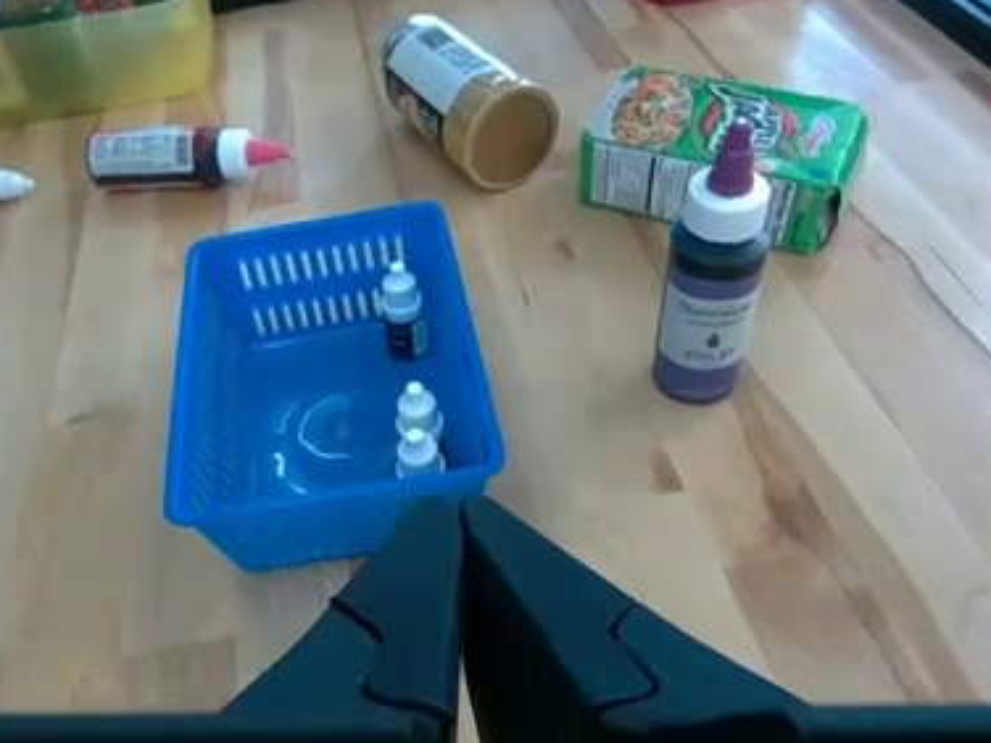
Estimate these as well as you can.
1. With respect to the image's vertical axis, is the small purple bottle at <720, 243> displaced down or up from the green packet at <662, 114>?
down
2. Hey, can you tell me if the small purple bottle at <720, 243> is wider than 0.07 meters?
No.
3. Which way, right or left, should the small purple bottle at <720, 243> be shifted to be centred horizontally in the image?
left
